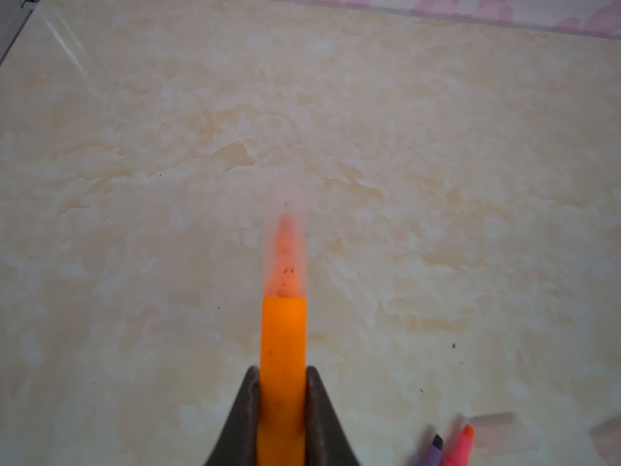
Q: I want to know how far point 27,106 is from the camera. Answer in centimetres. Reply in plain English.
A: The estimated depth of point 27,106 from the camera is 23.1 cm.
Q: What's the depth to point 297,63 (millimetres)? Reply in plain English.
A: In this image, the depth of point 297,63 is roughly 297 mm.
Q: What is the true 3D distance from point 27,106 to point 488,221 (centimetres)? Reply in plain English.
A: The straight-line distance between point 27,106 and point 488,221 is 46.2 cm.
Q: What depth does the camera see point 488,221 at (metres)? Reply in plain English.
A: Along the camera's viewing axis, point 488,221 is 0.262 m out.
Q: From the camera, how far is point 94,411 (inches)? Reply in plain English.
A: Measured from the camera, point 94,411 is 6.5 in away.
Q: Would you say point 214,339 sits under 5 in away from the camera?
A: nope
